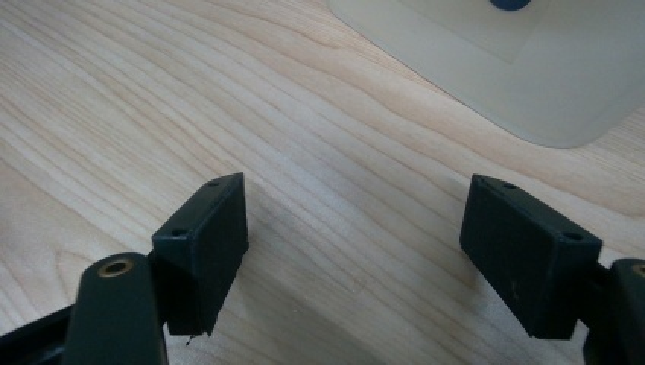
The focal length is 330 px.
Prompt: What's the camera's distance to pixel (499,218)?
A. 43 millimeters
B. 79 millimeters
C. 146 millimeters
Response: B

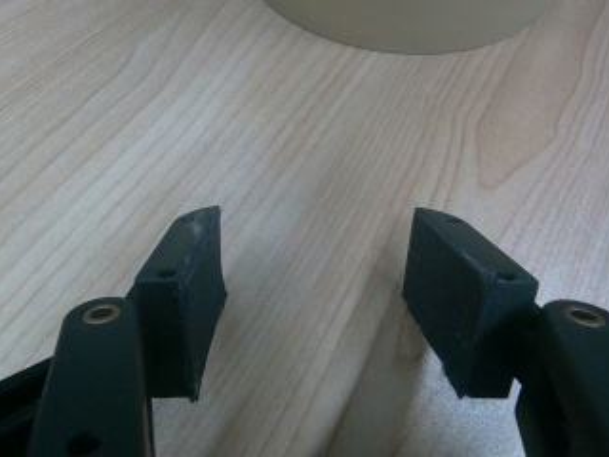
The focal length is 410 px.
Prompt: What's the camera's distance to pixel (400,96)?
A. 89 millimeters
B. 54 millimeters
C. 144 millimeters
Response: C

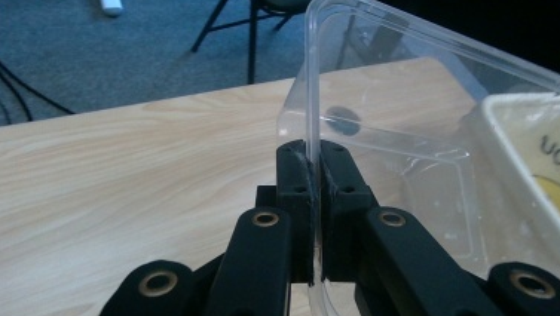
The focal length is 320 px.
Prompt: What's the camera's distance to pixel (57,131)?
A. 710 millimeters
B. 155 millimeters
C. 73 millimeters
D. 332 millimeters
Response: D

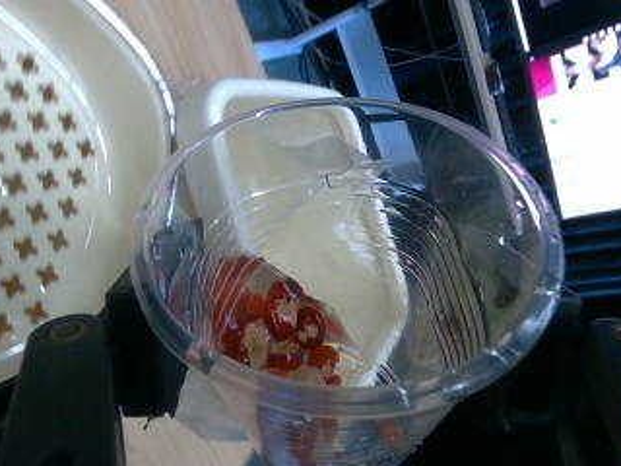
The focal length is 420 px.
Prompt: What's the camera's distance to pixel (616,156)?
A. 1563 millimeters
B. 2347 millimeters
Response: A

